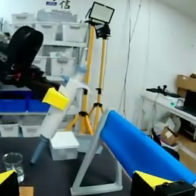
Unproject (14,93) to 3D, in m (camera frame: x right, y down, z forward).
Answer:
(-1.143, -0.080, 2.013)

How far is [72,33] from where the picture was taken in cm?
177.4

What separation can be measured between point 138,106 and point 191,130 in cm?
122.0

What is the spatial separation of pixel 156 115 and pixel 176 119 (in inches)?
16.65

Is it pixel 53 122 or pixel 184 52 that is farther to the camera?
pixel 184 52

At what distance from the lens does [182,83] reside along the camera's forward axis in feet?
9.535

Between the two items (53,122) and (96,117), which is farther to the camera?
(96,117)

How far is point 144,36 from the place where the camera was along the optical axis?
2698 millimetres

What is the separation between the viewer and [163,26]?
9.171 feet

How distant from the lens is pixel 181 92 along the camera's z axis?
311.1cm

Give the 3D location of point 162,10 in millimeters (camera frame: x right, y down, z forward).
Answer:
(1338, -1785, 2714)

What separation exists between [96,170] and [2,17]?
2384 millimetres

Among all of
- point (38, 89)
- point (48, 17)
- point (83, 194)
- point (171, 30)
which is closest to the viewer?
point (38, 89)

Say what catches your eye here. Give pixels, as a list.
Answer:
- beaker [13, 164]

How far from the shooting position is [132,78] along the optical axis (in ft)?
9.110

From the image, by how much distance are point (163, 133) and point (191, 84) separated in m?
1.451

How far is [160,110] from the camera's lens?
3.086 metres

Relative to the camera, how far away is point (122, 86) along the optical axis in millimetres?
2733
